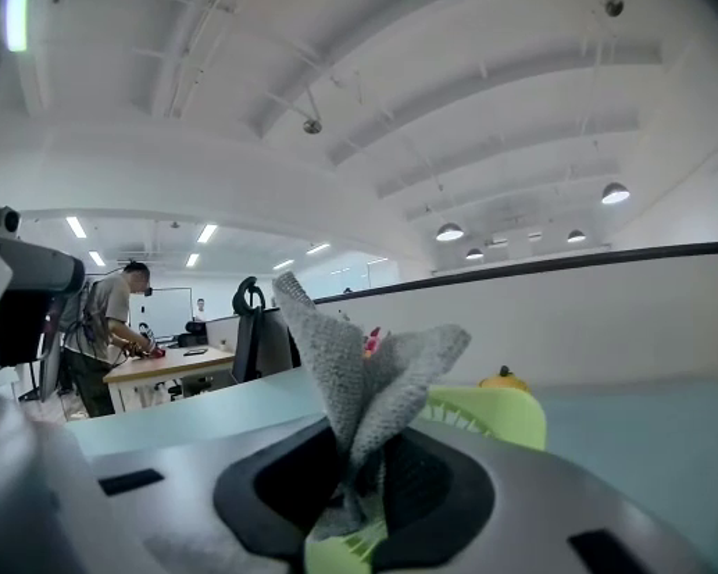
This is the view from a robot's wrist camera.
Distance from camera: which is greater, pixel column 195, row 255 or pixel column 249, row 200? Pixel column 195, row 255 sits farther back.
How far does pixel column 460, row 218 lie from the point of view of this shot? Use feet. Estimated at 17.8 feet.
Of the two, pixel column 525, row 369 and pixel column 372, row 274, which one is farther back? Farther: pixel column 372, row 274
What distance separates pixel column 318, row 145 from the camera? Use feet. Maybe 9.7 feet.
